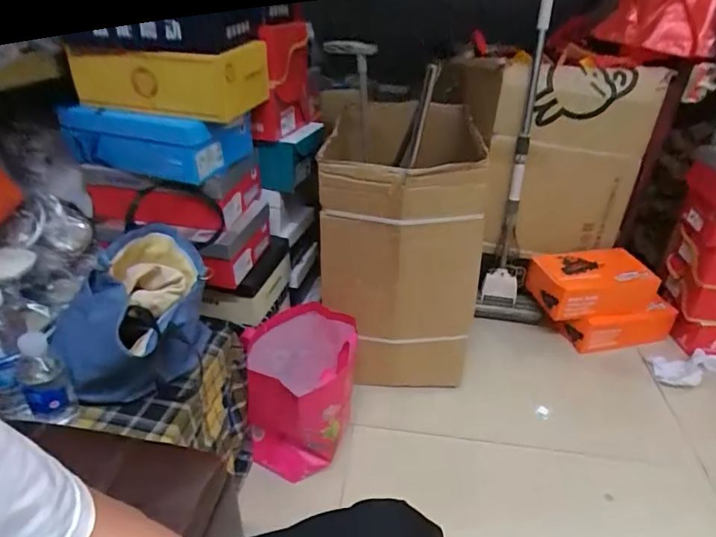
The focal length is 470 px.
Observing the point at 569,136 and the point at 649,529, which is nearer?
the point at 649,529

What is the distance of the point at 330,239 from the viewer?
109.7 centimetres

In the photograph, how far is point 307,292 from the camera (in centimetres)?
124.8

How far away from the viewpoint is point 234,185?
1.048m

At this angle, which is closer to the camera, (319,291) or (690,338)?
(319,291)

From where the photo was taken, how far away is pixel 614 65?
1186mm

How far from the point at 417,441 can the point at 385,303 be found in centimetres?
33.9

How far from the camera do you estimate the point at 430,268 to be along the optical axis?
42.23 inches

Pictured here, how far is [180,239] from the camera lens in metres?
0.918

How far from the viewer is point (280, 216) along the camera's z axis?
122.3 cm

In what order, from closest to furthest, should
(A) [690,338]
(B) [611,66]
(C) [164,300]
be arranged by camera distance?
1. (C) [164,300]
2. (B) [611,66]
3. (A) [690,338]

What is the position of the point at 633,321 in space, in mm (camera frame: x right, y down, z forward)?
(791, 153, 1355)

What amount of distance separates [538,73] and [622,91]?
0.753 feet

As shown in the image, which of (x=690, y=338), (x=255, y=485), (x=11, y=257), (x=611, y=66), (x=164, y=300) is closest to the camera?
(x=164, y=300)

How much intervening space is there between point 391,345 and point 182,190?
613 mm

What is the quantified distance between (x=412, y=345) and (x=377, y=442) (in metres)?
0.248

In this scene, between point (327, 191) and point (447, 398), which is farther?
point (447, 398)

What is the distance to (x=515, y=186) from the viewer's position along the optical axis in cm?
131.8

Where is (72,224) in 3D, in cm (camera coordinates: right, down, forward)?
(-61.7, -9.4, 102.0)

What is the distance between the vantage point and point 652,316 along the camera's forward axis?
4.413 feet

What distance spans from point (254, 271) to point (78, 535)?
812mm

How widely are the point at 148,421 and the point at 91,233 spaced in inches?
19.78

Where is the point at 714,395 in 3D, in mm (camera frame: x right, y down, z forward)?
(936, 334, 1239)
